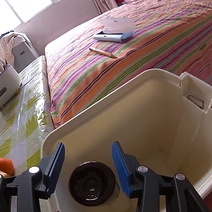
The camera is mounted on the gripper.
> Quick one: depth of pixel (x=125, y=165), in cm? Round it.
8 cm.
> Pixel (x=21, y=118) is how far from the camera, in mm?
288 mm.
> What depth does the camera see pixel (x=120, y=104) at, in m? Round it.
0.19 m.
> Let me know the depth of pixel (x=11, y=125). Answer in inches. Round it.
11 in.
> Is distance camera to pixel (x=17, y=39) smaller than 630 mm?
No.
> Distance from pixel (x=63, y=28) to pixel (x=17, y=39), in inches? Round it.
40 in.
